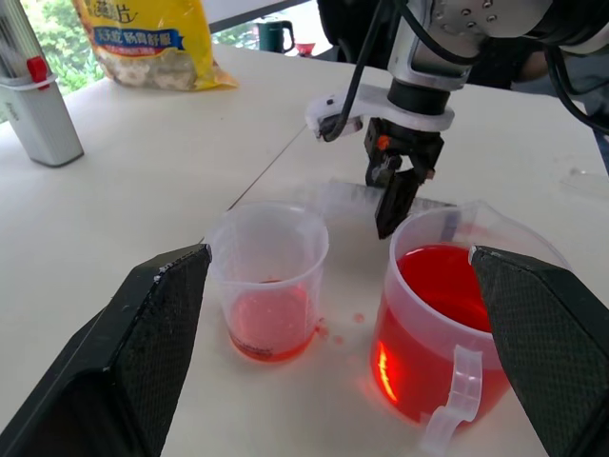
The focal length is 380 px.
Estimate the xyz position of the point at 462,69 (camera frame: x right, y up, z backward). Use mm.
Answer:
(111, 115, -263)

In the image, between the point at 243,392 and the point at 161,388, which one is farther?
the point at 243,392

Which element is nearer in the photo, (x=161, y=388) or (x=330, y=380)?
(x=161, y=388)

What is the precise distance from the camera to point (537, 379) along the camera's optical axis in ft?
0.24

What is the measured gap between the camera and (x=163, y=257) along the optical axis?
8.4 cm

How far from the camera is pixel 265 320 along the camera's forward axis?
0.767 ft

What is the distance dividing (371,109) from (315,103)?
0.05m

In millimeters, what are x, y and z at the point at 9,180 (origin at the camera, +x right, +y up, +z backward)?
(-328, 56, -406)

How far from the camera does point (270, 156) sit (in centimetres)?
45.0

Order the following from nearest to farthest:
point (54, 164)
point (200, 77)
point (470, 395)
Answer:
point (470, 395), point (54, 164), point (200, 77)

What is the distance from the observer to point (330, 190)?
371mm

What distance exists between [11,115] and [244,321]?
36.9 centimetres

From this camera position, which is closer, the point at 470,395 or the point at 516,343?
the point at 516,343

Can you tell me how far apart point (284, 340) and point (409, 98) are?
0.20 m

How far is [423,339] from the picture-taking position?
0.18 m

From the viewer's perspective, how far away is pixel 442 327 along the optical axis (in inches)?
6.64

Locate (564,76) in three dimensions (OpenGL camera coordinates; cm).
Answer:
(18.0, 10.8, -25.7)

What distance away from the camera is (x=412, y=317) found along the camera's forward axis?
0.18 meters

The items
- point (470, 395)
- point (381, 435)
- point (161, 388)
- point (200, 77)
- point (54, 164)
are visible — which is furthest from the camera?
point (200, 77)

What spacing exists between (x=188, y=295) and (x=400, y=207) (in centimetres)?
24.8

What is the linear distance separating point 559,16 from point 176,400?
0.912ft

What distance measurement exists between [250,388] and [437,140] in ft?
0.74

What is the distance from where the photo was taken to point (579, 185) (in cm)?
42.3
